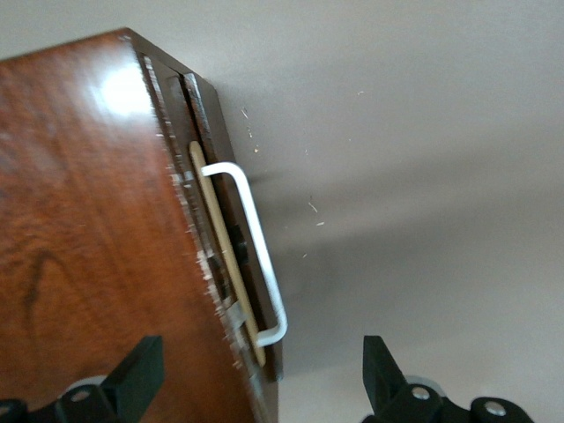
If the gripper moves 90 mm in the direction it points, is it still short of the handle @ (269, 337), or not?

yes

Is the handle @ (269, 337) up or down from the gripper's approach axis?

down

